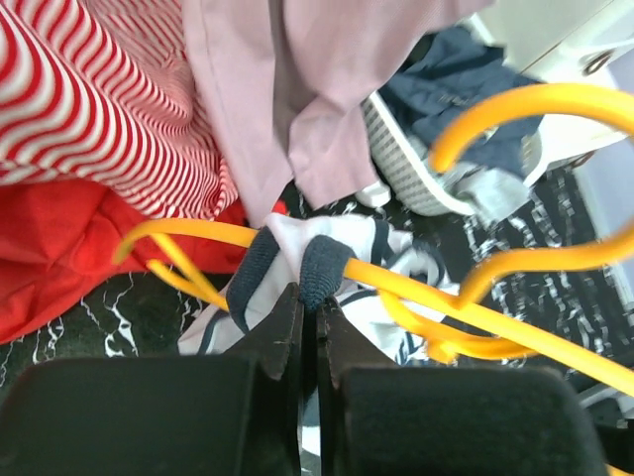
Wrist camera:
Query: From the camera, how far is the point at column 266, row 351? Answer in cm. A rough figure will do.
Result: 8
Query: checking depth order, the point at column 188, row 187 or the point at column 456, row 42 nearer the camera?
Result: point at column 188, row 187
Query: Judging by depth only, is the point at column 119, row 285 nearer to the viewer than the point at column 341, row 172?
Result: yes
